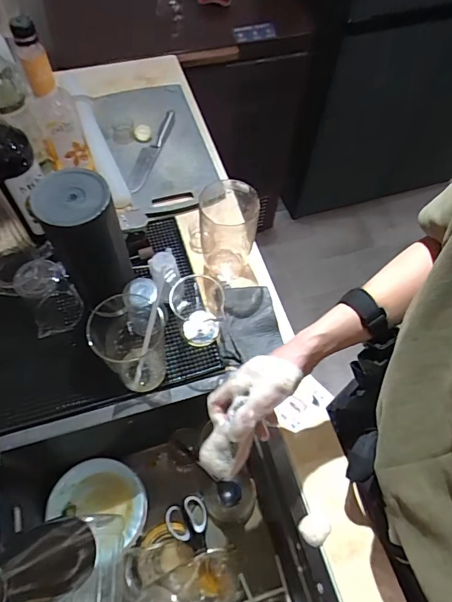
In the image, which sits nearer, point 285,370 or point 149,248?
point 285,370

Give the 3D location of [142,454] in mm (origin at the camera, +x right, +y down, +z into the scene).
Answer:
(-142, 261, 712)

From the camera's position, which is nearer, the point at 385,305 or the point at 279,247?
the point at 385,305

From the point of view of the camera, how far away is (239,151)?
1316 millimetres

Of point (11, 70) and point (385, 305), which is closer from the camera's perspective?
point (385, 305)

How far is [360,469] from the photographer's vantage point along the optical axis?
0.490m

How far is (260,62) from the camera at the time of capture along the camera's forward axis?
1023 millimetres

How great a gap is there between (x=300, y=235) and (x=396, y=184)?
43.3cm

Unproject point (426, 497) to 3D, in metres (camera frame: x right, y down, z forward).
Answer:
(0.172, 0.169, 0.360)

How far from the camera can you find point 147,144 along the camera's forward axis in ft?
2.611

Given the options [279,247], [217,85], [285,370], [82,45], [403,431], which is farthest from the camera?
[279,247]

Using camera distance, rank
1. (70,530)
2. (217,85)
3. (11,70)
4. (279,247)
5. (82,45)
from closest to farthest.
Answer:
(70,530), (11,70), (217,85), (82,45), (279,247)

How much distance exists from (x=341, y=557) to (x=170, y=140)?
2.386ft

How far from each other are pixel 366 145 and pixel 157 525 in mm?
1364

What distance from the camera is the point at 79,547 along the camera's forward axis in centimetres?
30.6

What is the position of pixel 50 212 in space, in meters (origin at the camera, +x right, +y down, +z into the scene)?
(-0.194, -0.097, 0.463)

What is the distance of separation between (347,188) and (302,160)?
258 mm

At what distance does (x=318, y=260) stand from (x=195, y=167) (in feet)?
2.935

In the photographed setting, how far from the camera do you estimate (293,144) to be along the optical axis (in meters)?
1.369

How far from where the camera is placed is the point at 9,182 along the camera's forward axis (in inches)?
23.09

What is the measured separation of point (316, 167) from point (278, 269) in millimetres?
387

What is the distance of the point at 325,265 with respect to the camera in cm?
157.5

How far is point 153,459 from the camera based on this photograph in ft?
2.346
